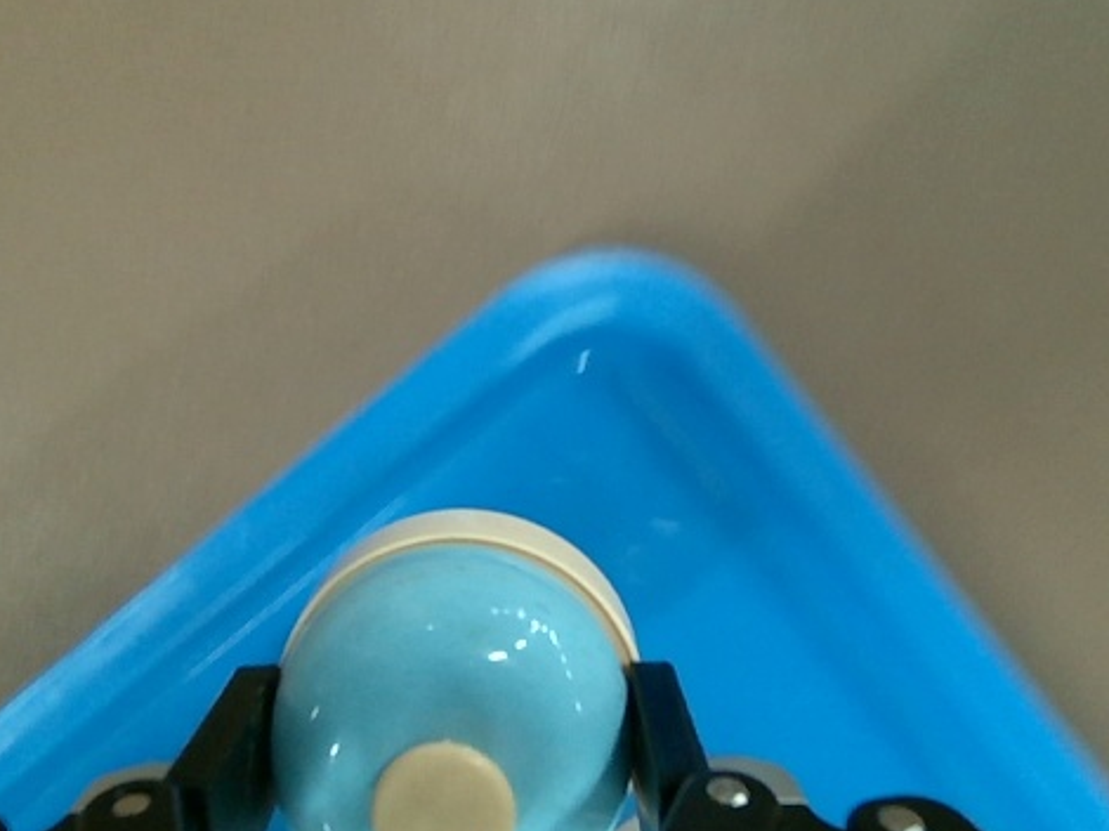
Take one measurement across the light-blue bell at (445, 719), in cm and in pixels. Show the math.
Real size ≈ 5.1 cm
Edge pixels: (275, 710), (622, 729)
Size in the image = sqrt((622 - 275)^2 + (729 - 710)^2) = 348 px
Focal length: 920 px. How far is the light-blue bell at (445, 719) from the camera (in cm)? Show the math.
Depth = focal length * real size / size in the image = 920 * 5.1 / 348 = 13.5 cm
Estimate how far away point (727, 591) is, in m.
0.23
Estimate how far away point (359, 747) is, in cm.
12.6
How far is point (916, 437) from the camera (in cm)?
23.7
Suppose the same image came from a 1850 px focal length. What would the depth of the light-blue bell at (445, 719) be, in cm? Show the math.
Depth = focal length * real size / size in the image = 1850 * 5.1 / 348 = 27.1 cm
